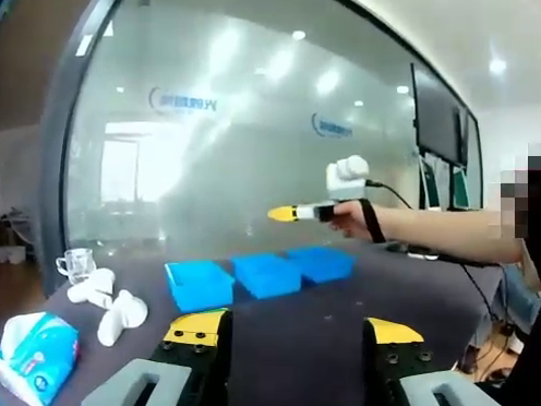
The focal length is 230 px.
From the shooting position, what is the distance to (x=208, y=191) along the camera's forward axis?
2.438ft

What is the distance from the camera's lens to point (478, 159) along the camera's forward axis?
243.4 cm

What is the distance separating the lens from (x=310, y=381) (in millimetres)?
201

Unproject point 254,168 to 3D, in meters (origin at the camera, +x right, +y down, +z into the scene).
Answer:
(-0.057, -0.122, 0.815)

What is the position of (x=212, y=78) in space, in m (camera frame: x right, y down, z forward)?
(-0.218, -0.441, 0.719)

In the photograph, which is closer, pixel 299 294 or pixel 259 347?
pixel 259 347

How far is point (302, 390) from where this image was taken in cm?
18.8

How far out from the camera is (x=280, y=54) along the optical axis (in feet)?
2.748

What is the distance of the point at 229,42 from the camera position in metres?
0.733

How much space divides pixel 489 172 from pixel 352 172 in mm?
3816

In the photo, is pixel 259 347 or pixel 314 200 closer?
pixel 259 347

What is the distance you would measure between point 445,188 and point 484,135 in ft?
8.441

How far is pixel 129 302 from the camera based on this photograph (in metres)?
0.303

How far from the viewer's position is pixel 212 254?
2.478 ft

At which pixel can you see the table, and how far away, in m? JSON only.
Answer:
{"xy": [304, 346], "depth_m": 0.275}

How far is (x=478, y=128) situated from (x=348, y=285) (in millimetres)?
3849

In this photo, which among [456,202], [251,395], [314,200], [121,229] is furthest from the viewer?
[456,202]

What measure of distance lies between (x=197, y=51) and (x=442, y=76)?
7.890 ft
